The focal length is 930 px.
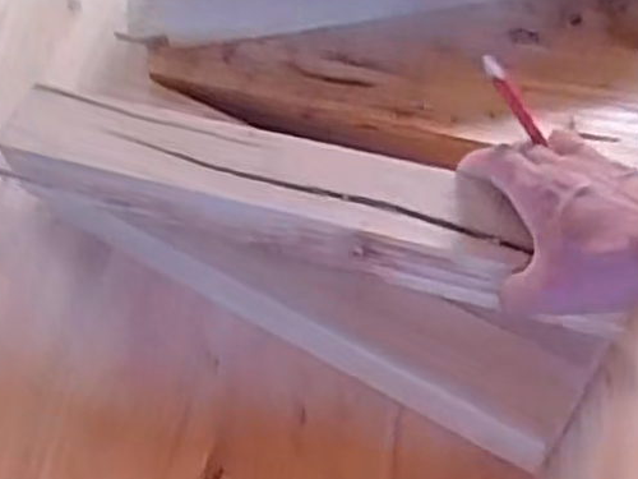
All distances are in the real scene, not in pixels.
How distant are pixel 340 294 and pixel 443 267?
3.17 inches

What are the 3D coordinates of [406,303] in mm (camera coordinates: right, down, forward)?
(58, 42, 610)

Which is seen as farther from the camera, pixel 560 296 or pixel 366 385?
pixel 366 385

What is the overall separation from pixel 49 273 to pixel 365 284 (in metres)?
0.25

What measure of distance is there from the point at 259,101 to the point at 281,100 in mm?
17

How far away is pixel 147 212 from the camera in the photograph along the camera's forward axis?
2.119 ft

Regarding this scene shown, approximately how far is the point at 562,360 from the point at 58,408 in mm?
356

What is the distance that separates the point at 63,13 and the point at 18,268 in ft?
0.93

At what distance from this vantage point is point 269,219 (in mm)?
600

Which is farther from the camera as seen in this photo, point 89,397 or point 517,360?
point 89,397

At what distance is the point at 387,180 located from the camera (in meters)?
0.59

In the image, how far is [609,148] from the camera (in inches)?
25.98

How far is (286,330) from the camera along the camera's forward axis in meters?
0.64

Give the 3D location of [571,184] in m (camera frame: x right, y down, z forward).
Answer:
(0.141, -0.031, 0.518)

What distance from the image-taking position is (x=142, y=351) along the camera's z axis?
676 mm

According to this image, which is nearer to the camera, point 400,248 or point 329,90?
point 400,248

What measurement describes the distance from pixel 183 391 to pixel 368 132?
236 millimetres

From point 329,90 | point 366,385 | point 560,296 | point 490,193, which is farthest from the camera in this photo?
point 329,90

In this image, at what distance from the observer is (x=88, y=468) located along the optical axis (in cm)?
63.8

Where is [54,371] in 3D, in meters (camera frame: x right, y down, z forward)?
(-0.195, 0.097, 0.681)

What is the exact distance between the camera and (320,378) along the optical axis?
64.2 centimetres

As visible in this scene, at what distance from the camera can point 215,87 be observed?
28.46 inches

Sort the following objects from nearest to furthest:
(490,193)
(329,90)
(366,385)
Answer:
(490,193), (366,385), (329,90)
